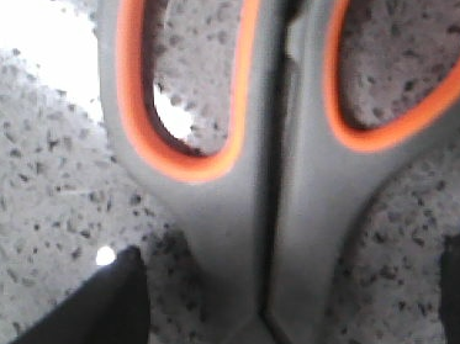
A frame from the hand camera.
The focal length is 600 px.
Question: wrist camera: gripper needs up or down to point at the scissors at 268,207?
Answer: up

Question: find the forward offset of the scissors at 268,207 from the fingertips along the gripper's pointing direction
A rough figure will do.
Answer: roughly 1 centimetre

